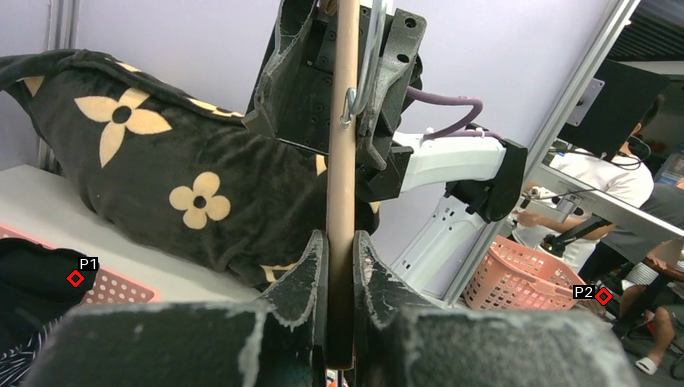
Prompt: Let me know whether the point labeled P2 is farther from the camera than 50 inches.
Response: Yes

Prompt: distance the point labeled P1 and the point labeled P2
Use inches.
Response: About 142.7 inches

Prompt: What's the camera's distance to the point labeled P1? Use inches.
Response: About 15.7 inches

